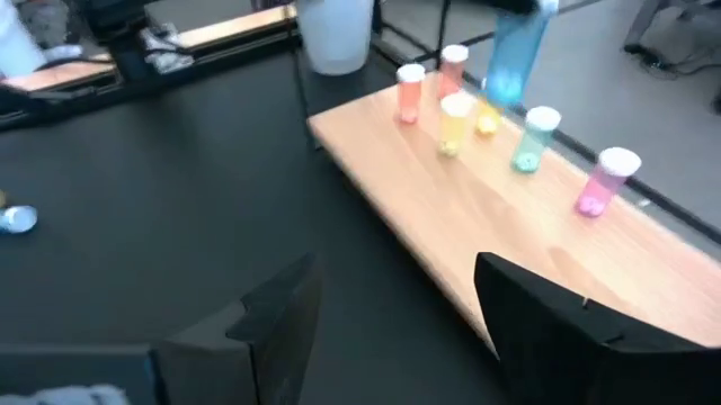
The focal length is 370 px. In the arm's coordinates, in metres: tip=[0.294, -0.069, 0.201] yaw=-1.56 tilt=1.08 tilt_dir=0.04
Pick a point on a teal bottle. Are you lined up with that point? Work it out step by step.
Teal bottle: pixel (535, 138)
Where the gripper would land, going straight down: below the image
Offset right in the image: about 0.143 m
Offset up in the image: about 0.210 m
Image right, in the arm's axes = (cos(yaw), sin(yaw)) = (cos(-1.56), sin(-1.56)) = (0.011, -1.000)
Image up, in the arm's axes = (-sin(yaw), cos(yaw)) = (1.000, 0.011)
Move = offset right * image right + offset up * image up = 0.143 * (0.011, -1.000) + 0.210 * (1.000, 0.011) = (0.212, -0.141) m
Goal = tip + move = (0.294, -0.069) + (0.212, -0.141) = (0.506, -0.210) m
Distance to move = sqrt(0.212^2 + (-0.141)^2) = 0.255 m
Lined up (within 0.02 m)? 0.255 >= 0.02, so no
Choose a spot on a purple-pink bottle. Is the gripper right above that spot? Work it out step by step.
Purple-pink bottle: pixel (607, 181)
Where the gripper would land, going straight down: below the image
Offset right in the image: about 0.184 m
Offset up in the image: about 0.152 m
Image right, in the arm's axes = (cos(yaw), sin(yaw)) = (cos(-1.56), sin(-1.56)) = (0.011, -1.000)
Image up, in the arm's axes = (-sin(yaw), cos(yaw)) = (1.000, 0.011)
Move = offset right * image right + offset up * image up = 0.184 * (0.011, -1.000) + 0.152 * (1.000, 0.011) = (0.154, -0.182) m
Goal = tip + move = (0.294, -0.069) + (0.154, -0.182) = (0.448, -0.251) m
Distance to move = sqrt(0.154^2 + (-0.182)^2) = 0.238 m
Lined up (within 0.02 m)? 0.238 >= 0.02, so no
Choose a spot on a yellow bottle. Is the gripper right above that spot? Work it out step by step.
Yellow bottle: pixel (456, 122)
Where the gripper would land, going straight down: below the image
Offset right in the image: about 0.074 m
Offset up in the image: about 0.235 m
Image right, in the arm's axes = (cos(yaw), sin(yaw)) = (cos(-1.56), sin(-1.56)) = (0.011, -1.000)
Image up, in the arm's axes = (-sin(yaw), cos(yaw)) = (1.000, 0.011)
Move = offset right * image right + offset up * image up = 0.074 * (0.011, -1.000) + 0.235 * (1.000, 0.011) = (0.236, -0.071) m
Goal = tip + move = (0.294, -0.069) + (0.236, -0.071) = (0.530, -0.140) m
Distance to move = sqrt(0.236^2 + (-0.071)^2) = 0.246 m
Lined up (within 0.02 m)? 0.246 >= 0.02, so no
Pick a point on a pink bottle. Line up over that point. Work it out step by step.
Pink bottle: pixel (411, 92)
Where the gripper would land, going straight down: below the image
Offset right in the image: about 0.035 m
Offset up in the image: about 0.293 m
Image right, in the arm's axes = (cos(yaw), sin(yaw)) = (cos(-1.56), sin(-1.56)) = (0.011, -1.000)
Image up, in the arm's axes = (-sin(yaw), cos(yaw)) = (1.000, 0.011)
Move = offset right * image right + offset up * image up = 0.035 * (0.011, -1.000) + 0.293 * (1.000, 0.011) = (0.293, -0.032) m
Goal = tip + move = (0.294, -0.069) + (0.293, -0.032) = (0.587, -0.101) m
Distance to move = sqrt(0.293^2 + (-0.032)^2) = 0.295 m
Already lined up (within 0.02 m)? 0.295 >= 0.02, so no
